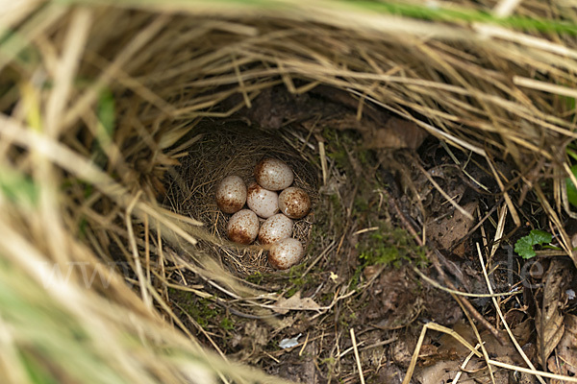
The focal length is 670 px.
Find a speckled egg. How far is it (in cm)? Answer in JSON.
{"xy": [273, 174], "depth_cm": 33.9}
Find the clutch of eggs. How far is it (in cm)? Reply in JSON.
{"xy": [265, 209], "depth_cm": 35.2}
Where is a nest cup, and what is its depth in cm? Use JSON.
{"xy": [241, 163], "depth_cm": 35.2}
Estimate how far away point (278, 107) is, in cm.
26.5
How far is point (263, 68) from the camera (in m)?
0.256
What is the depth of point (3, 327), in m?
0.192
